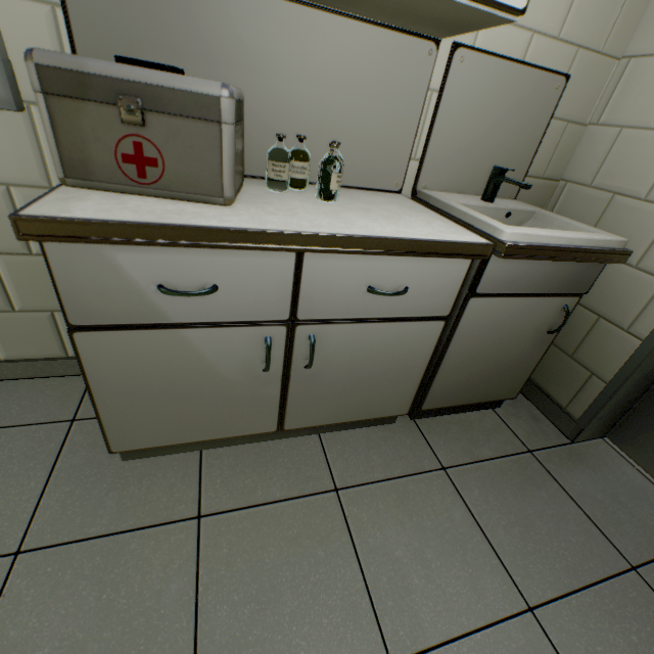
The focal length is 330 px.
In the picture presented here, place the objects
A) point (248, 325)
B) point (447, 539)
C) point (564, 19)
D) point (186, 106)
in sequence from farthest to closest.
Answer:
point (564, 19)
point (447, 539)
point (248, 325)
point (186, 106)

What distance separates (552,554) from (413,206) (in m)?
1.40

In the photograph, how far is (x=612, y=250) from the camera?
1.19 meters

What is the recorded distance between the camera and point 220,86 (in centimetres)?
76

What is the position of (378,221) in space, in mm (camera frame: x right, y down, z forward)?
(164, -336, 1038)

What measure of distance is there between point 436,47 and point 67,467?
207 cm

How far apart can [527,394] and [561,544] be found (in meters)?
0.85

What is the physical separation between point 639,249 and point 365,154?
1242 mm

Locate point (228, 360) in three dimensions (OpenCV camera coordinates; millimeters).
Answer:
(-321, 108, 1063)

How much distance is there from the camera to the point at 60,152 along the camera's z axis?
0.80 metres

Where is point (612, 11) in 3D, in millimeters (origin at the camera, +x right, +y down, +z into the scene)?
(1158, -1279, 1326)

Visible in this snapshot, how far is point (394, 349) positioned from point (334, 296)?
14.6 inches

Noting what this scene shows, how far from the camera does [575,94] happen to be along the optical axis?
4.85 ft

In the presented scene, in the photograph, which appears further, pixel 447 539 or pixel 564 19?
pixel 564 19

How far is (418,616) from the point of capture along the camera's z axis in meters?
0.98

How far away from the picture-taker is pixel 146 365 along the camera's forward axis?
39.0 inches

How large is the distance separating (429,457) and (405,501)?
0.87ft

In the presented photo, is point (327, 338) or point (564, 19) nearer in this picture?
point (327, 338)

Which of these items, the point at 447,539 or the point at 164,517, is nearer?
the point at 164,517

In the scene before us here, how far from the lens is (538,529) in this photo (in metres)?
1.27

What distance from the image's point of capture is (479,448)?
1561 mm

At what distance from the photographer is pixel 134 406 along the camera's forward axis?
106 cm

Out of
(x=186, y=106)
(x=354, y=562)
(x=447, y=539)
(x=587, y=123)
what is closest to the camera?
(x=186, y=106)
